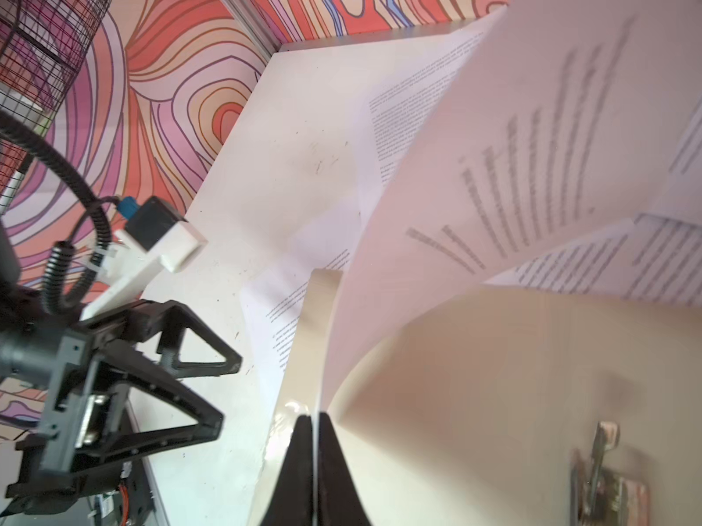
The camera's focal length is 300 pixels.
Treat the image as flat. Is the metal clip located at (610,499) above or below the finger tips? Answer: Below.
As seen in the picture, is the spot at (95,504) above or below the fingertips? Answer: Below.
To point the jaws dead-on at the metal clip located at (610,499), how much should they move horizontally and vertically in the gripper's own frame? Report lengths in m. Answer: 0.189 m to the right; 0.118 m down.
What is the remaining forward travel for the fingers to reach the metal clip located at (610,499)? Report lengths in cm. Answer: 3.8 cm forward.
